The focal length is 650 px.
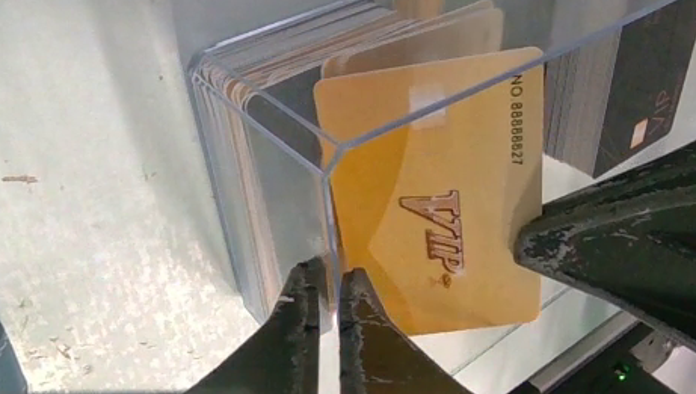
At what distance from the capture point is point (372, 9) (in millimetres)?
182

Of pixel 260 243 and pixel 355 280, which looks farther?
pixel 260 243

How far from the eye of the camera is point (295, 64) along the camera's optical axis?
0.155 meters

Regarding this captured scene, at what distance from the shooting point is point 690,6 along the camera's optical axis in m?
0.238

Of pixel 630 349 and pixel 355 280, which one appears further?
pixel 630 349

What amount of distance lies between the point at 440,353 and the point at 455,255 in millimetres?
153

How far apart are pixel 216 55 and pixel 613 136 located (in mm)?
157

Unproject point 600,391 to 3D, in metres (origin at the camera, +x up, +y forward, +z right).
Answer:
(-0.130, 0.434, 0.169)

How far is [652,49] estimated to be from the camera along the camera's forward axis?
23.4cm

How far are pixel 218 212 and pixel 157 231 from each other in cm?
1.9

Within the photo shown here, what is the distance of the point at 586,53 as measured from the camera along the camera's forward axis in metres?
0.230

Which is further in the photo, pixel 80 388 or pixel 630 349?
pixel 630 349

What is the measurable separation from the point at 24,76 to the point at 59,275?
5.4 cm

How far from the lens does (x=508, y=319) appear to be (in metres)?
0.187

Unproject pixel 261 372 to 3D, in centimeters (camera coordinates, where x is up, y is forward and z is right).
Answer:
(-2.4, 8.7, -1.2)

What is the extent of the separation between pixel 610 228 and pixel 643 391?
343 millimetres

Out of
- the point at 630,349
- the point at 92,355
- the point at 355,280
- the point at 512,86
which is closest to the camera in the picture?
the point at 355,280

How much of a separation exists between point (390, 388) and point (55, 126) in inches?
4.21

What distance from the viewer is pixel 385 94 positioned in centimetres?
14.6

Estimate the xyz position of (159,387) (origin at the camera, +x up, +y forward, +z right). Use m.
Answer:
(-0.061, 0.208, -0.061)

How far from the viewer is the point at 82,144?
155 mm

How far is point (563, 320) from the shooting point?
0.391 metres

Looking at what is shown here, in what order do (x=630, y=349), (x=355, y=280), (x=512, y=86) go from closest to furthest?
(x=355, y=280)
(x=512, y=86)
(x=630, y=349)
